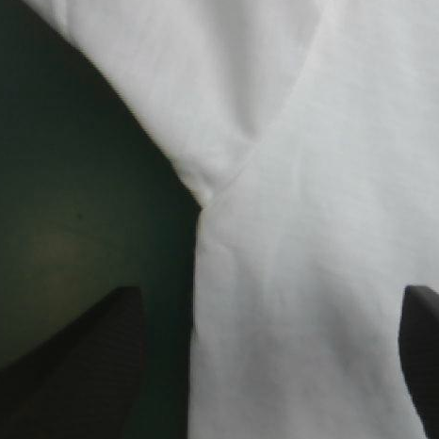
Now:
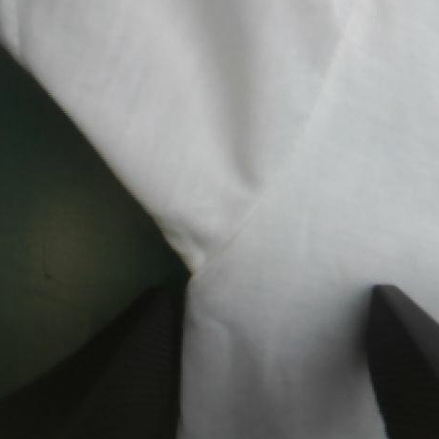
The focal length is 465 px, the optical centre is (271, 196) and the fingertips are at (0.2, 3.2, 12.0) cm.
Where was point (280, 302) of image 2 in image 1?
[276, 232]
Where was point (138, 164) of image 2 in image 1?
[160, 116]
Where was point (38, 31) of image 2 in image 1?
[83, 14]
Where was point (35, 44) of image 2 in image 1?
[81, 23]
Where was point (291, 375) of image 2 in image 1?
[286, 295]
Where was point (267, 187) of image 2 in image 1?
[263, 136]
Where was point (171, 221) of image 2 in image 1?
[186, 163]
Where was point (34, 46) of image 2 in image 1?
[80, 25]
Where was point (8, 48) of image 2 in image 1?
[58, 27]
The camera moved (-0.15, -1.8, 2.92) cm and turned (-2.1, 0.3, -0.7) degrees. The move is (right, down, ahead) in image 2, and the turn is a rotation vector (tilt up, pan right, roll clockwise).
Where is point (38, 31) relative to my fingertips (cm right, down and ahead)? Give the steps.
Same point in image 1: (83, 14)
Lens distortion: small
Corrected for the turn = (83, 14) rotated by (2.1, -0.3, 0.7) degrees = (80, -9)
Disparity in x = 80 - 38 = 42 px
Pixels from centre = 80 - 271 = -191 px
Depth = (focal length × move right - pixels from centre × move ahead) / disparity = (465 × (-0.15) - (-191) × 2.92) / 42 = (-69.75 - (-557.72)) / 42 = 487.97 / 42 = 11.6 cm
Right of the camera = (x - centre x) × depth / focal length = (38 - 271) × 11.6 / 465 = -5.8 cm
Down from the camera = (y - centre y) × depth / focal length = (31 - 196) × 11.6 / 465 = -4.1 cm
From the fingertips = (right, down, depth) - fingertips = (-5.8, -4.1, 11.6) - (0.2, 3.2, 12.0) = (-6.0, -7.3, -0.4) cm
Between the fingers? no
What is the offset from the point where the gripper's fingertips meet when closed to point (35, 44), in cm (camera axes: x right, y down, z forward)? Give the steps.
Same point in image 1: (81, 23)
Lens distortion: small
Corrected for the turn = (81, 23) rotated by (2.1, -0.3, 0.7) degrees = (78, 1)
Disparity in x = 78 - 35 = 43 px
Pixels from centre = 78 - 271 = -193 px
Depth = (focal length × move right - pixels from centre × move ahead) / disparity = (465 × (-0.15) - (-193) × 2.92) / 43 = (-69.75 - (-563.56)) / 43 = 493.81 / 43 = 11.5 cm
Right of the camera = (x - centre x) × depth / focal length = (35 - 271) × 11.5 / 465 = -5.8 cm
Down from the camera = (y - centre y) × depth / focal length = (44 - 196) × 11.5 / 465 = -3.8 cm
From the fingertips = (right, down, depth) - fingertips = (-5.8, -3.8, 11.5) - (0.2, 3.2, 12.0) = (-6.0, -7.0, -0.5) cm
Between the fingers? no
